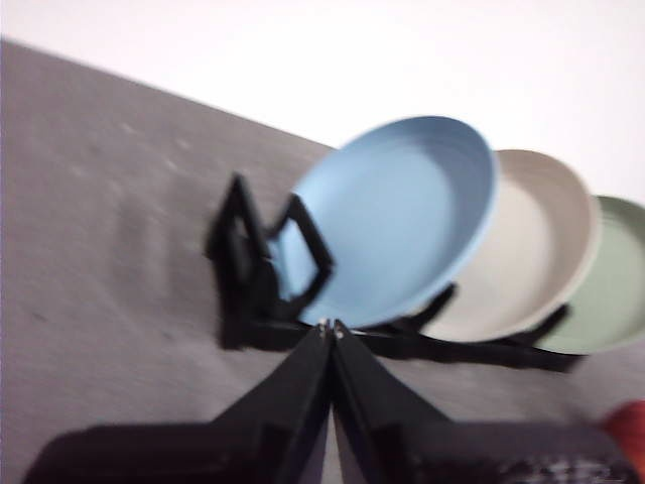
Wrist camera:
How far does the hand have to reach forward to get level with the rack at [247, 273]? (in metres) 0.161 metres ahead.
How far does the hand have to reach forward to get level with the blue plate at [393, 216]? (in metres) 0.250 metres ahead.
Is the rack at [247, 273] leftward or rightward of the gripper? Looks like left.
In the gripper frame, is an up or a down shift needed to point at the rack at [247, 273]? Move the gripper down.
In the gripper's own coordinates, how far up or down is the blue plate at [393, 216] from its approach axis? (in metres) It's 0.041 metres down.
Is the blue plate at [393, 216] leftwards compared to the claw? Nope
